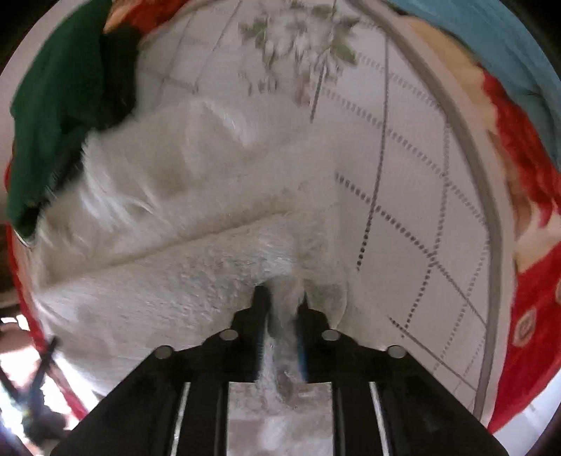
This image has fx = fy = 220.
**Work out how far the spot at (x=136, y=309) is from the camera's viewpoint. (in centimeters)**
Around 10.6 centimeters

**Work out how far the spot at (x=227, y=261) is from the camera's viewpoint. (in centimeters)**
Around 10.5 centimeters

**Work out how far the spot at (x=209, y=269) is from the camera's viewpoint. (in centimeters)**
Around 10.5 centimeters

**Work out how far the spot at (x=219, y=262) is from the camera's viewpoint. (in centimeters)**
Around 10.5 centimeters

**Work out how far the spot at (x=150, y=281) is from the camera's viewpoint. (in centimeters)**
Around 10.5 centimeters

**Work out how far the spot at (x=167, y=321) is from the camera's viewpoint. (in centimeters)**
Around 10.7 centimeters

